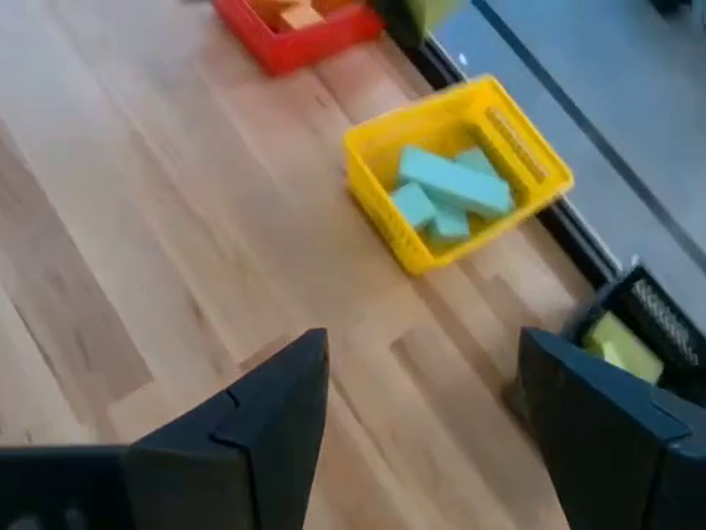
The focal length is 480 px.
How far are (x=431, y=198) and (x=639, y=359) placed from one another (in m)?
0.205

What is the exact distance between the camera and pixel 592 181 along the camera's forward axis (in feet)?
5.419

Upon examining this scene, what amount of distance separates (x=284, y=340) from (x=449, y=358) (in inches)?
4.63

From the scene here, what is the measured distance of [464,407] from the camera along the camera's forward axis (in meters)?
0.328

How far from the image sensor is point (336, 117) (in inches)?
16.00

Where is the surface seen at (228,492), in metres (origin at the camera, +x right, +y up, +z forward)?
(-0.015, -0.027, 0.057)

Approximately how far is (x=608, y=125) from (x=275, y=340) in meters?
1.912

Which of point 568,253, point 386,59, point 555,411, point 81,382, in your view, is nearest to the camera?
point 555,411

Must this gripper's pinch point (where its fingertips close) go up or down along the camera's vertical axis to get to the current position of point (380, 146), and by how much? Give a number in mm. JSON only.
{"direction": "up", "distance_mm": 109}

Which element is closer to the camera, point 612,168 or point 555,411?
point 555,411

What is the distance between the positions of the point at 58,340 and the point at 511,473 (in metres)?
0.297

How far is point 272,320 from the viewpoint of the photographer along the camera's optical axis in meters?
0.324

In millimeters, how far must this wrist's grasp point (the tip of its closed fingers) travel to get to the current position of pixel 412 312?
243

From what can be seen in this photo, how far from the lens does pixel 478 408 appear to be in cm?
33.0

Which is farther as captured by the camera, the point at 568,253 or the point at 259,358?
the point at 568,253

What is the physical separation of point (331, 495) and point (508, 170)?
0.287 m

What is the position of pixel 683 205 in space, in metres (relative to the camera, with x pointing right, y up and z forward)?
(1.252, 0.226, 1.724)

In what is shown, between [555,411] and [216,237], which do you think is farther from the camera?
[216,237]

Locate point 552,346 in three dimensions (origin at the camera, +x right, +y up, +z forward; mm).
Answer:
(39, -16, 90)

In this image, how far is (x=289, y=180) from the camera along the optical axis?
14.58 inches

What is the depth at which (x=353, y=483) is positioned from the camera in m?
0.293

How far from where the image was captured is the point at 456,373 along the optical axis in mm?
337

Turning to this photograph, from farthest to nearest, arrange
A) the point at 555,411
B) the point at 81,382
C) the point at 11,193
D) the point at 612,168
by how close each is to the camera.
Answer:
the point at 612,168, the point at 11,193, the point at 81,382, the point at 555,411

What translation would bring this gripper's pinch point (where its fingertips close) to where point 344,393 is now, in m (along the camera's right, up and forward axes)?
(-0.023, -0.065, 0.206)

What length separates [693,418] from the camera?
6.1cm

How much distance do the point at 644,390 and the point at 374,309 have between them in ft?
0.903

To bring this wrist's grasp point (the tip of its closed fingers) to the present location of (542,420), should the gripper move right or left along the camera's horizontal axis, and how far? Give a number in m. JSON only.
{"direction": "right", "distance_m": 0.019}
